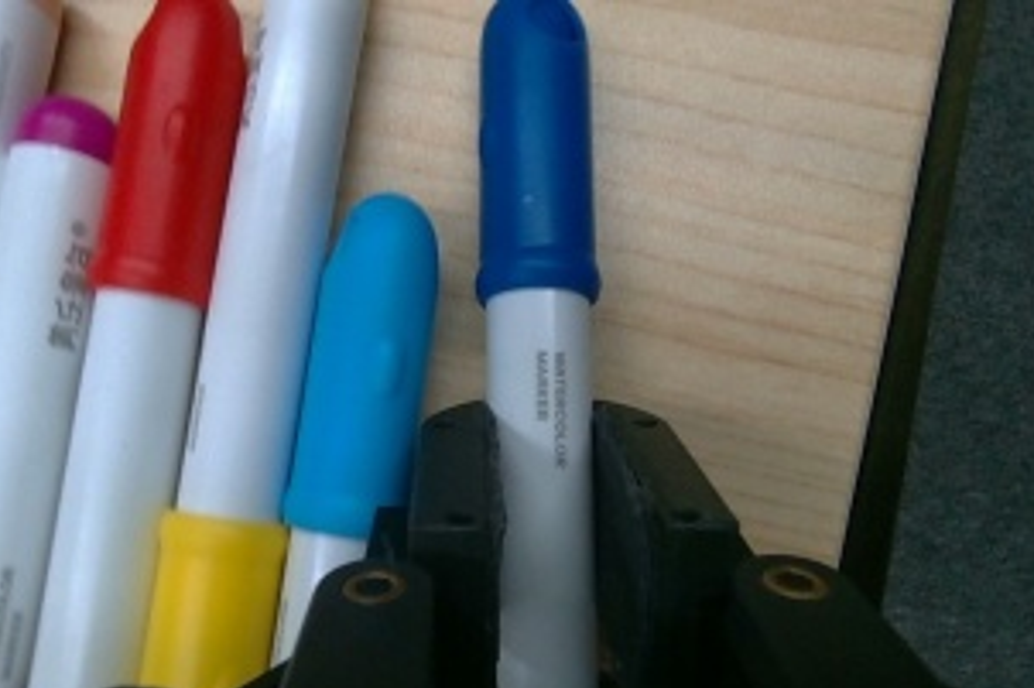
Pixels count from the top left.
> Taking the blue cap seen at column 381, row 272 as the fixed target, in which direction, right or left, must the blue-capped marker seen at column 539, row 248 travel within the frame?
left
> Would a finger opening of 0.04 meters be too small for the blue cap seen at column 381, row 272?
no
